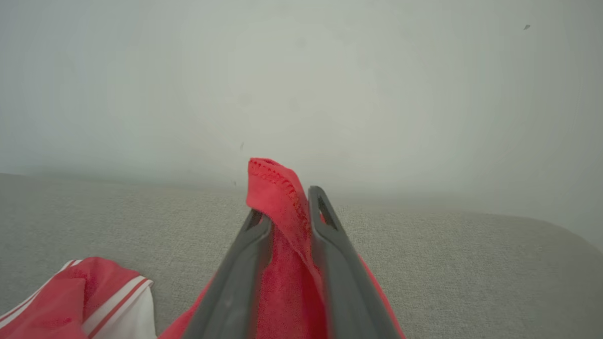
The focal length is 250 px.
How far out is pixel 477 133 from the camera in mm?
374

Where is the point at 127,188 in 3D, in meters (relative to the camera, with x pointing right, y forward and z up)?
(-0.249, 0.346, -0.027)

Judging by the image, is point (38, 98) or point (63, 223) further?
point (38, 98)

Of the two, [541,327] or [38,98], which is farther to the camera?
[38,98]

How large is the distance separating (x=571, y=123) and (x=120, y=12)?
2.156ft

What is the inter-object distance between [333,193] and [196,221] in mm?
257

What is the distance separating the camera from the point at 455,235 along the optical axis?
281 millimetres

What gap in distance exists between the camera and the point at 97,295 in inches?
7.95

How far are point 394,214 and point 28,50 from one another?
60.8 centimetres

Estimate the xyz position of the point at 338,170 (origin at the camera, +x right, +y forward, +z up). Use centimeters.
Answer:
(6.6, 43.7, -0.1)

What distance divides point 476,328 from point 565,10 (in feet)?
1.217

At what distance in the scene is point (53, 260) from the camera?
0.237 m

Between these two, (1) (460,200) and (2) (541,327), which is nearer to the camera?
(2) (541,327)

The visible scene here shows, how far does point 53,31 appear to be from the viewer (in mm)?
358

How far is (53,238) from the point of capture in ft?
0.860

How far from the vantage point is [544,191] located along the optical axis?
0.413 metres

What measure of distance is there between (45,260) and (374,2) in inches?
18.16

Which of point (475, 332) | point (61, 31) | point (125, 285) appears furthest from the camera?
point (61, 31)

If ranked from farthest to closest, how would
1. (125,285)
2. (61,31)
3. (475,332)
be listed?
(61,31)
(125,285)
(475,332)

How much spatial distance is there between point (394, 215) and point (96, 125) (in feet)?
1.714

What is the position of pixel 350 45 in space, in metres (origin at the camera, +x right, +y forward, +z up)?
(0.064, 0.330, 0.161)

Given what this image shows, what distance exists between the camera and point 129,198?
32.7 cm

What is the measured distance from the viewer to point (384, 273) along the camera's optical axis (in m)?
0.233
